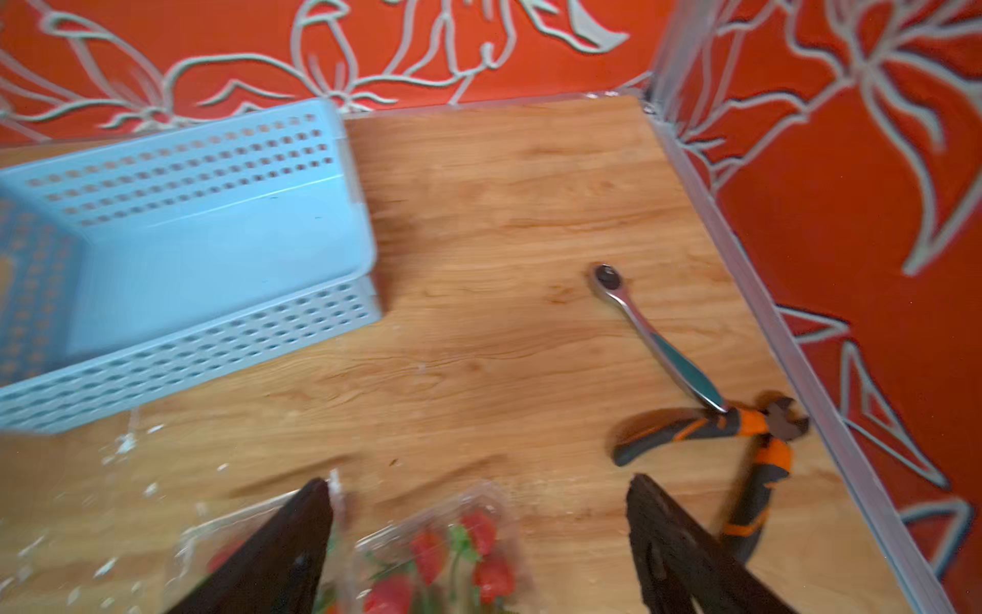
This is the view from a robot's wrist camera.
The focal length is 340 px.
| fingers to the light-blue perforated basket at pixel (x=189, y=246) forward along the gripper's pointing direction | 11.0 in. |
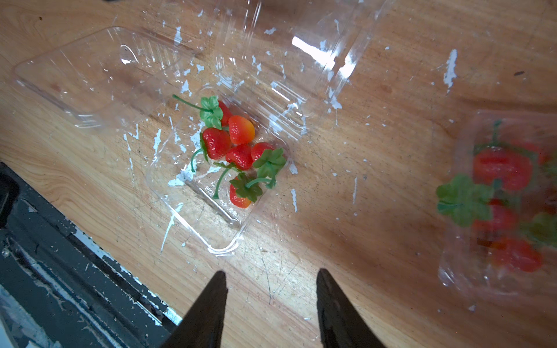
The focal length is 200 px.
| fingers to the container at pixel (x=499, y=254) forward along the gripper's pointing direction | 1.6 in. |
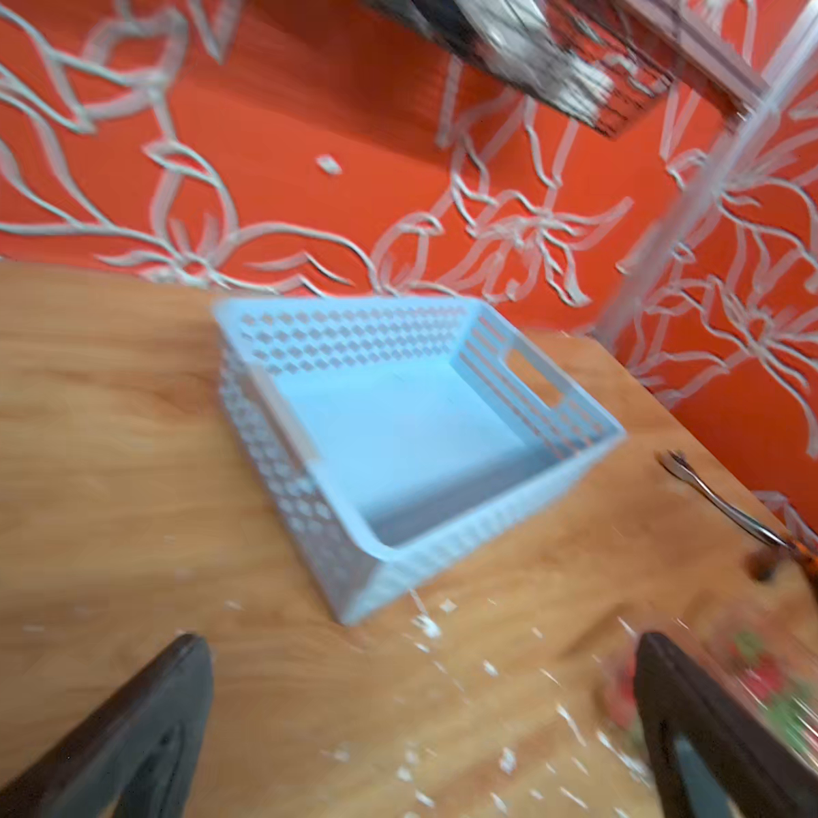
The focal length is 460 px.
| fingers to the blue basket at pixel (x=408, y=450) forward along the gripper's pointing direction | 10.9 in. |
